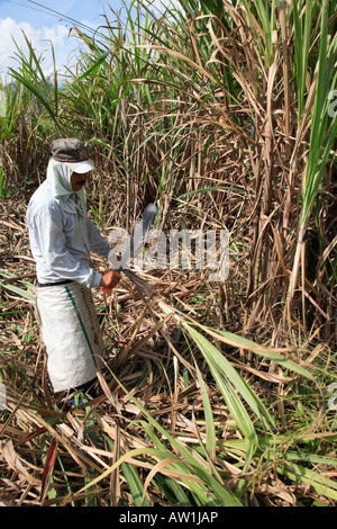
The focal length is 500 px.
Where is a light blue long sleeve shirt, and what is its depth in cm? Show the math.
Location: (62, 241)
Opposite edges: (33, 195), (92, 287)
Span in the image = √((92 - 33)² + (287 - 195)²) = 109 px
Actual span ≈ 66.6 cm
Distance = focal length · actual span / span in the image = 500 · 66.6 / 109 = 305.5 cm
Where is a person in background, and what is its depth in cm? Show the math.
Location: (69, 269)
Opposite edges: (62, 139), (73, 402)
Span in the image = √((73 - 62)² + (402 - 139)²) = 263 px
Actual span ≈ 164.2 cm
Distance = focal length · actual span / span in the image = 500 · 164.2 / 263 = 312.2 cm
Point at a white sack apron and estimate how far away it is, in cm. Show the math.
Location: (70, 334)
Opposite edges: (62, 285), (78, 385)
Span in the image = √((78 - 62)² + (385 - 285)²) = 101 px
Actual span ≈ 64.2 cm
Distance = focal length · actual span / span in the image = 500 · 64.2 / 101 = 317.8 cm
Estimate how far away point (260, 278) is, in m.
2.93
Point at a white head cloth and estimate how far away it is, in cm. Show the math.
Location: (65, 188)
Opposite edges: (49, 160), (82, 215)
Span in the image = √((82 - 49)² + (215 - 160)²) = 64 px
Actual span ≈ 38.3 cm
Distance = focal length · actual span / span in the image = 500 · 38.3 / 64 = 299.2 cm
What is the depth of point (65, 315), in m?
3.12
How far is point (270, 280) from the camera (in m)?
2.85
